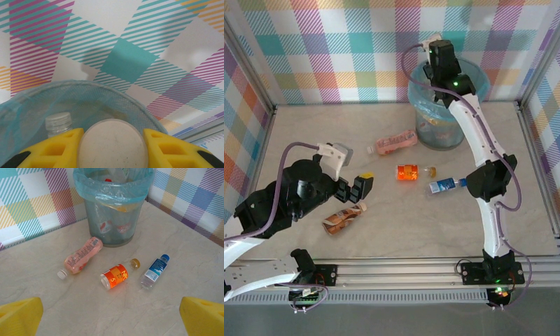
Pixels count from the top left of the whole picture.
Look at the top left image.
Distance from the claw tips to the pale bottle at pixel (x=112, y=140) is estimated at 1.7 cm.
